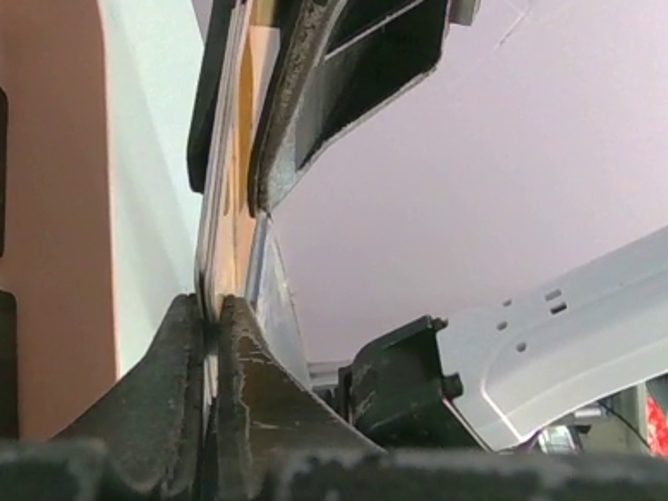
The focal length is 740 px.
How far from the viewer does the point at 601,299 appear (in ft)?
1.31

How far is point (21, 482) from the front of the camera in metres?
0.03

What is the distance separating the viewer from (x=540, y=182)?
71.1cm

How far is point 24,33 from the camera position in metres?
0.22

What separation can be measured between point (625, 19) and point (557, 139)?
0.372ft

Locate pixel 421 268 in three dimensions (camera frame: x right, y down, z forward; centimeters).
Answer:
(8.5, 1.8, 77.4)

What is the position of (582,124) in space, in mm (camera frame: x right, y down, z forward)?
(212, -110, 676)

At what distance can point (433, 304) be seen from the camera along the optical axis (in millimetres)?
803

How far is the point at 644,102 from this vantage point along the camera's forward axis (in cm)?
66.3

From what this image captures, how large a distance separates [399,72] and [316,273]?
58.4 centimetres

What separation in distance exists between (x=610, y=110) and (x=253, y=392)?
25.18 inches

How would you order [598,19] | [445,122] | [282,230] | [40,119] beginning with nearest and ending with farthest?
[40,119] → [598,19] → [445,122] → [282,230]

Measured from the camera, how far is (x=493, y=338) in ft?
1.36

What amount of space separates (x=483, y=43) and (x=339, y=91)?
47.8 centimetres

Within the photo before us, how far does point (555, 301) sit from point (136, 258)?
22.1cm

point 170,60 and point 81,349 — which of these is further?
point 170,60

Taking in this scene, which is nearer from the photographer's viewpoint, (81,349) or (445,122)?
(81,349)

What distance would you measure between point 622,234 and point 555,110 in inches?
6.02

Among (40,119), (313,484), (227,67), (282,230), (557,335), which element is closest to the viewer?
(313,484)

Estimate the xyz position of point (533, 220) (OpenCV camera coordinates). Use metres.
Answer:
(0.185, -0.029, 0.738)

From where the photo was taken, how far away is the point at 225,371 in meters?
0.10

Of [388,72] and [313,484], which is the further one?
[388,72]

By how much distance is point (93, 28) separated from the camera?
21.8cm
